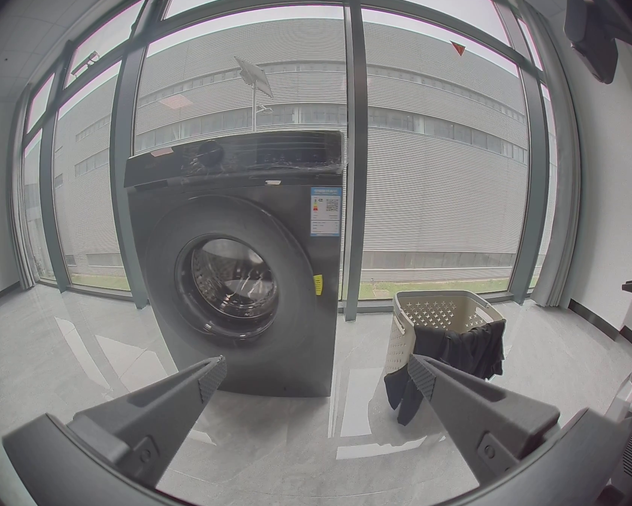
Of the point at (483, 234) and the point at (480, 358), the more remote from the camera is the point at (483, 234).
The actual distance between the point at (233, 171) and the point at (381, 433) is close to 86.1 cm.
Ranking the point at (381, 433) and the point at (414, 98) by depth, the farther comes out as the point at (414, 98).
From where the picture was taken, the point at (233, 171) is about 38.9 cm away.
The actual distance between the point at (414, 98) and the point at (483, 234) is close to 100.5 cm.
